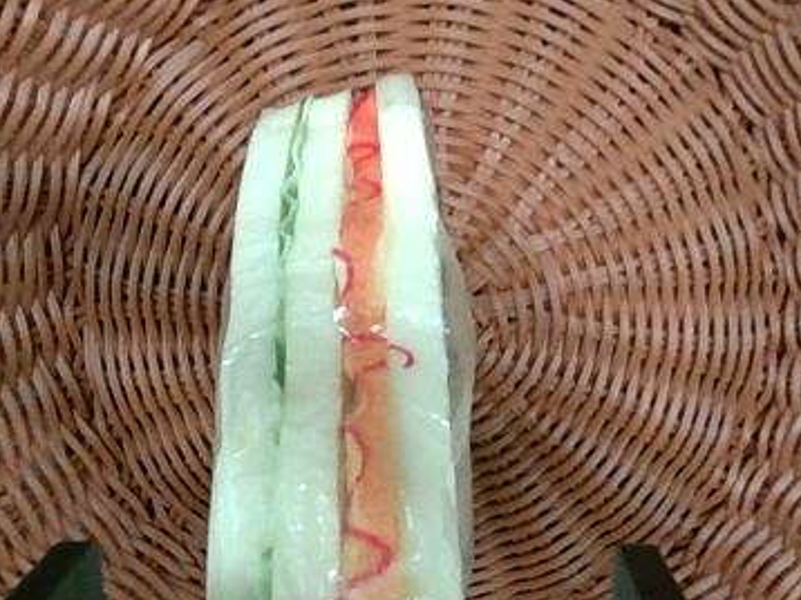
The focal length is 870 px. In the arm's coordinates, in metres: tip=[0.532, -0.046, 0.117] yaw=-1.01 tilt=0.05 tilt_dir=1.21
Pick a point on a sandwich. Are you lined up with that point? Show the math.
Sandwich: pixel (345, 404)
Going straight down, the gripper lands at: (364, 558)
Gap right in the image ≈ -0.005 m
Gap up in the image ≈ 0.024 m
Image right, in the arm's axes = (cos(yaw), sin(yaw)) = (cos(-1.01), sin(-1.01)) = (0.532, -0.847)
Image up, in the arm's axes = (-sin(yaw), cos(yaw)) = (0.847, 0.532)
Move = gap right × image right + gap up × image up = -0.005 × (0.532, -0.847) + 0.024 × (0.847, 0.532) = (0.018, 0.017) m
Goal = tip + move = (0.532, -0.046) + (0.018, 0.017) = (0.550, -0.029) m
Distance to move = √(0.018² + 0.017²) = 0.025 m
Lined up (within 0.02 m)? 0.025 ≥ 0.02, so no
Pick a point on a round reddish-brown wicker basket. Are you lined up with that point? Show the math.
Round reddish-brown wicker basket: pixel (714, 180)
Going straight down, the gripper lands at: (364, 558)
Gap right in the image ≈ 0.094 m
Gap up in the image ≈ 0.069 m
Image right, in the arm's axes = (cos(yaw), sin(yaw)) = (cos(-1.01), sin(-1.01)) = (0.532, -0.847)
Image up, in the arm's axes = (-sin(yaw), cos(yaw)) = (0.847, 0.532)
Move = gap right × image right + gap up × image up = 0.094 × (0.532, -0.847) + 0.069 × (0.847, 0.532) = (0.108, -0.043) m
Goal = tip + move = (0.532, -0.046) + (0.108, -0.043) = (0.640, -0.089) m
Distance to move = √(0.108² + (-0.043)²) = 0.116 m
Lined up (within 0.02 m)? 0.116 ≥ 0.02, so no
